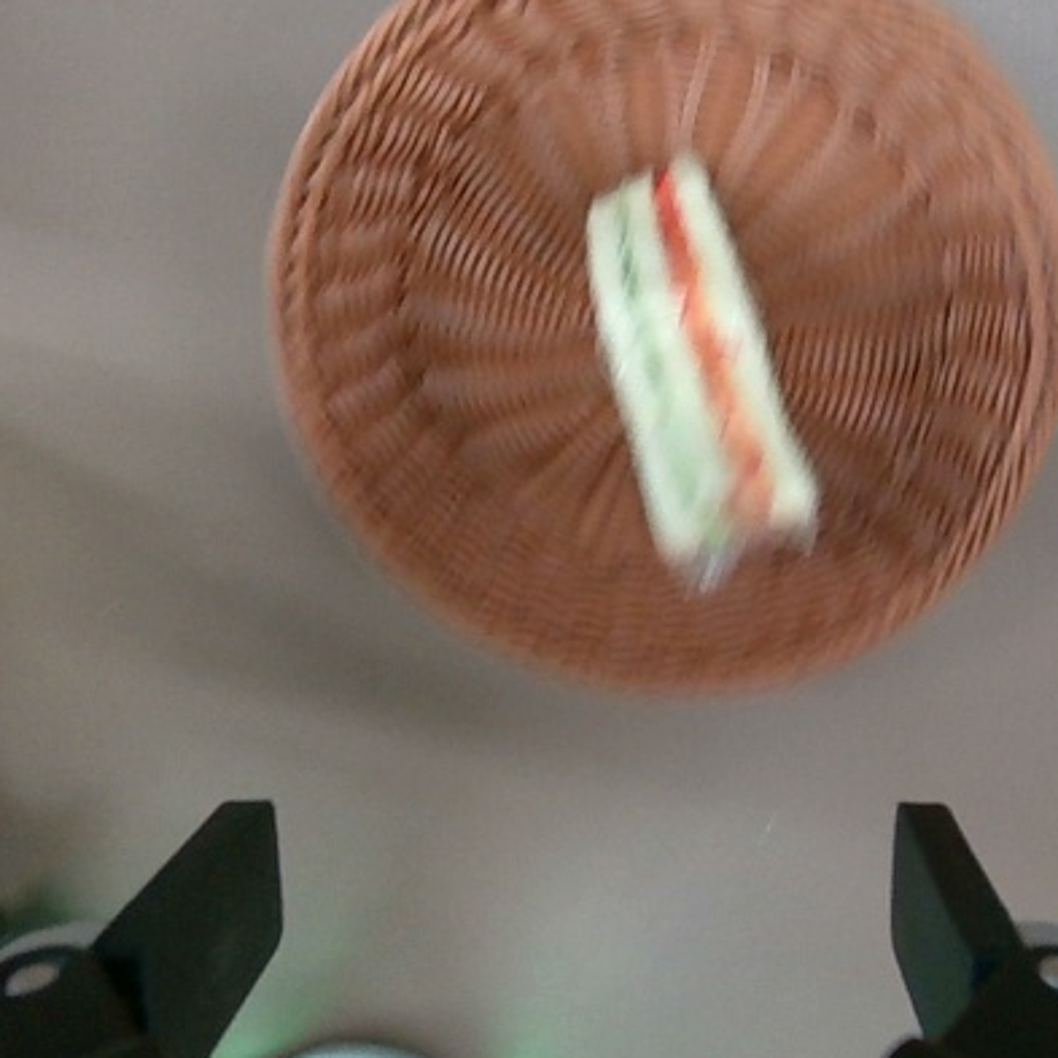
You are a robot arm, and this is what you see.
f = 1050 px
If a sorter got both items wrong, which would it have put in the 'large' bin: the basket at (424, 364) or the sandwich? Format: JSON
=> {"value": "the sandwich"}
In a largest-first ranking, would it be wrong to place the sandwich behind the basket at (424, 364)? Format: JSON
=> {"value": "no"}
